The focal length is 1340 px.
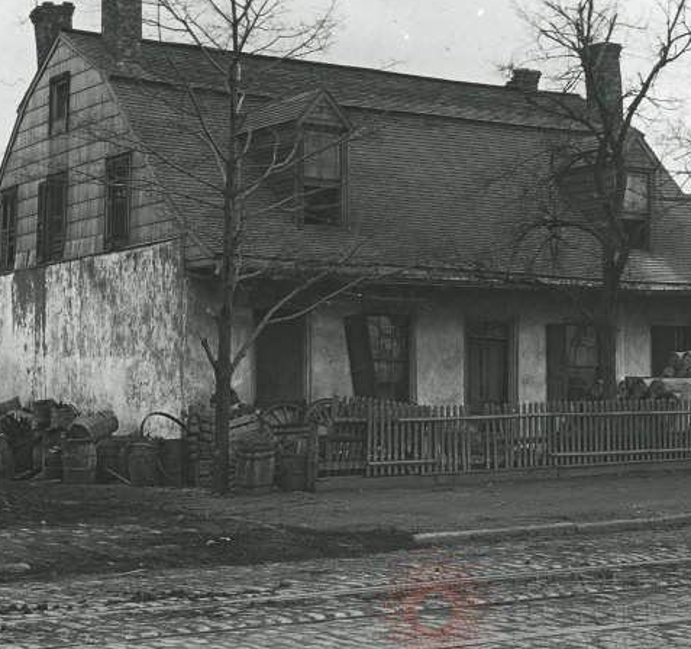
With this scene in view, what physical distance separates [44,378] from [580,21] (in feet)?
33.7

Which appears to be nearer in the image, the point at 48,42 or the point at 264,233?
the point at 264,233

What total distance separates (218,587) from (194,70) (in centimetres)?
1236

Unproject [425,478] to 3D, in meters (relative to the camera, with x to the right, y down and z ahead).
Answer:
(1.05, 2.04, 17.77)

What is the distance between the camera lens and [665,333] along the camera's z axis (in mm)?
23326

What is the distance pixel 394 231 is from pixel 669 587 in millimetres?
11693

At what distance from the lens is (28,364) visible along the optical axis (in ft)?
74.5

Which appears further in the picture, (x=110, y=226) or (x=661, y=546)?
(x=110, y=226)

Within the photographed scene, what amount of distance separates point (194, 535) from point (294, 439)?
12.8ft

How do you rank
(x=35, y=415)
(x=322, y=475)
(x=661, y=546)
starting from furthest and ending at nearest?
1. (x=35, y=415)
2. (x=322, y=475)
3. (x=661, y=546)

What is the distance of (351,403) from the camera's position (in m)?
18.2

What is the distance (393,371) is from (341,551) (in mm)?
9035

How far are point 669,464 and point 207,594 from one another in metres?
12.3

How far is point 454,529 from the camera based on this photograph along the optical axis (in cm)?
1305

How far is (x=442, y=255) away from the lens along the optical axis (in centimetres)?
2064

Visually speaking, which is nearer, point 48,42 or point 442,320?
point 442,320

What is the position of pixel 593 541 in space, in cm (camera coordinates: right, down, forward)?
(230, 201, 1251)

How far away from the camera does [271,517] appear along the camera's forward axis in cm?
1399

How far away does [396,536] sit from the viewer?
497 inches

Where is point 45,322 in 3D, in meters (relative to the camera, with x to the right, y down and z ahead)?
(-5.01, -0.04, 22.46)

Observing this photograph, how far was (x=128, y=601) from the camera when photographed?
900 cm

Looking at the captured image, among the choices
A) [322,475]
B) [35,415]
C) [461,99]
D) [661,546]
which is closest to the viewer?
[661,546]

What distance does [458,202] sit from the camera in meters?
22.0
